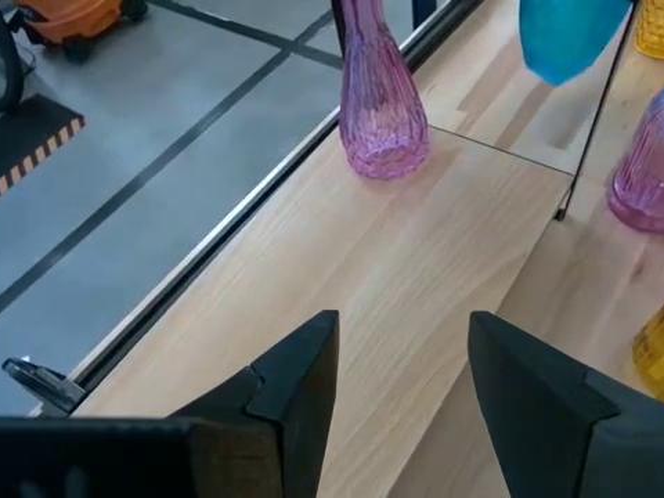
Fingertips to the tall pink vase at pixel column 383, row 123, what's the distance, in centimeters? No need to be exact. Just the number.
24

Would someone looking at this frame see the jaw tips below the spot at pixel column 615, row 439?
no

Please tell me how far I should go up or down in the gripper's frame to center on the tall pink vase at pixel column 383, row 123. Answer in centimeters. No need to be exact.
3 up

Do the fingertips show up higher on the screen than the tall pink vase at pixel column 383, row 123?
no

